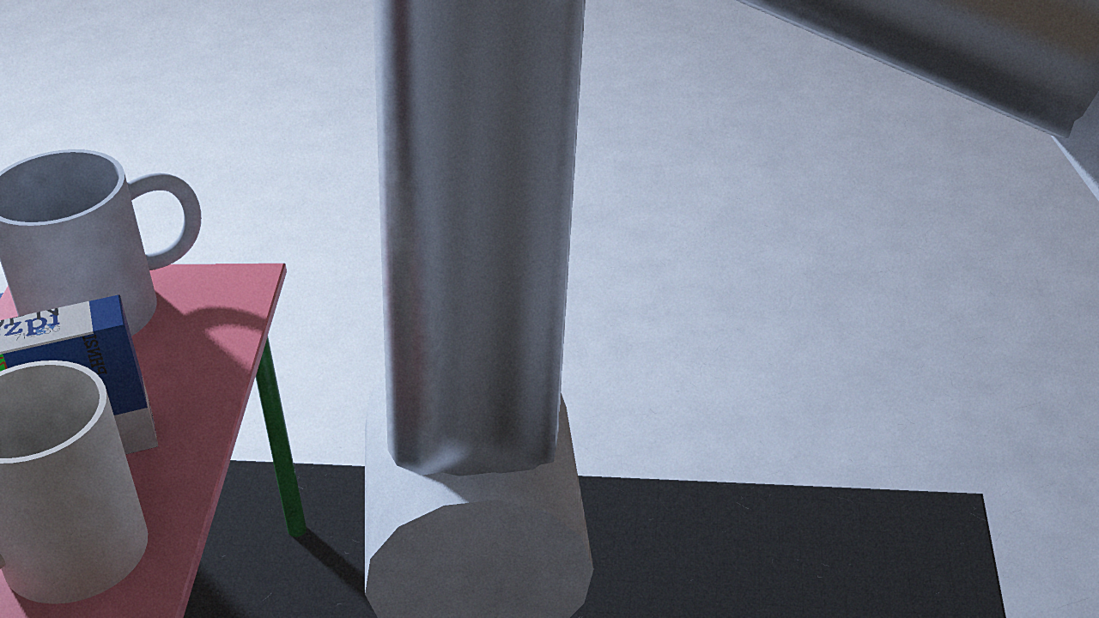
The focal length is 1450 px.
Q1. Which is closest to the camera between the mug at (x=86, y=239) and pixel (x=404, y=237)?
(A) pixel (x=404, y=237) (B) the mug at (x=86, y=239)
A1. (A)

Q2. How far is pixel (x=489, y=263) from where the picture was taken?
(A) 66.3 inches (B) 113.7 inches (C) 38.7 inches (D) 22.6 inches
A2. (D)

Q3. distance from camera to pixel (x=365, y=1)?
(A) 26.7 inches (B) 263.3 inches (C) 122.7 inches (D) 57.2 inches
A3. (C)

